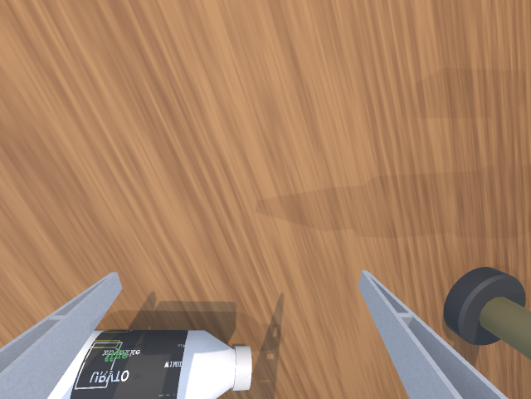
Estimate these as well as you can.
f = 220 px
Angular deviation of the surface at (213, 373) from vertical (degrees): 43 degrees
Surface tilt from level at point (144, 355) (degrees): 67 degrees
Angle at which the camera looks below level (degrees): 74 degrees
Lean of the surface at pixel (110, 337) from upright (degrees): 9 degrees
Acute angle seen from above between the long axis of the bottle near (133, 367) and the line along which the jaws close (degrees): 9 degrees
